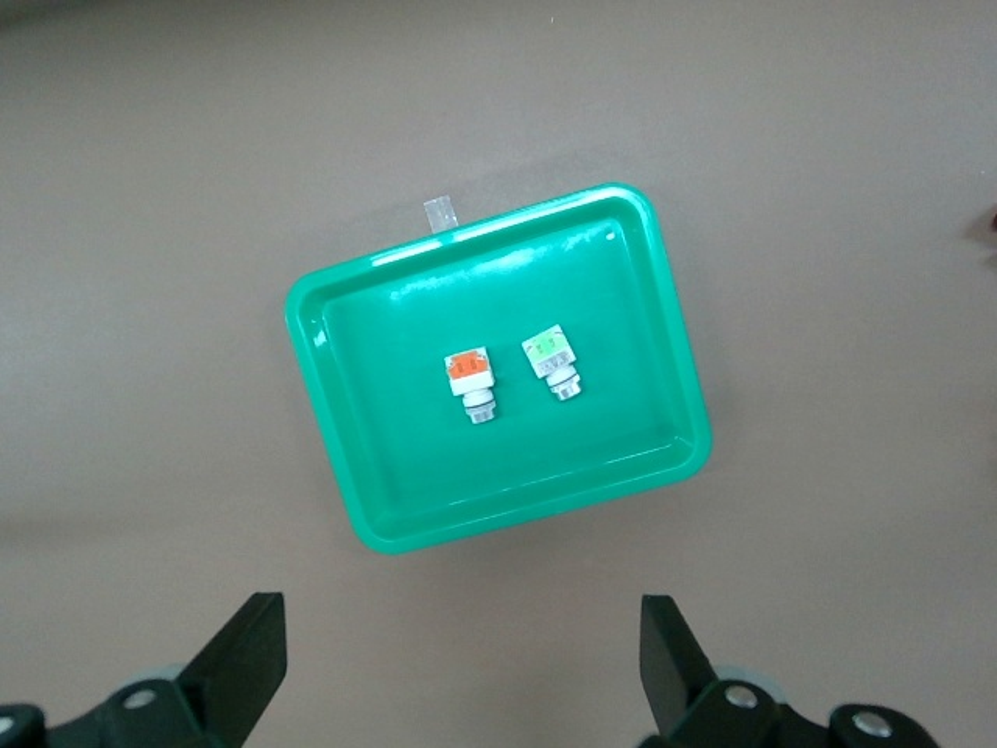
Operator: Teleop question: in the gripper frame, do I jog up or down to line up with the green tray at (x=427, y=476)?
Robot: Down.
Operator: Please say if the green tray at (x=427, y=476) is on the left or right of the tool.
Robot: Left.
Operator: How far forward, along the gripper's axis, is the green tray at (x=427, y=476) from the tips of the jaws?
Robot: About 0.400 m.
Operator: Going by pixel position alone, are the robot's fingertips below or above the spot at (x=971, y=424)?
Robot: Below.
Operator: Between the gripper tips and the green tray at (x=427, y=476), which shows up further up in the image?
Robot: The green tray at (x=427, y=476).
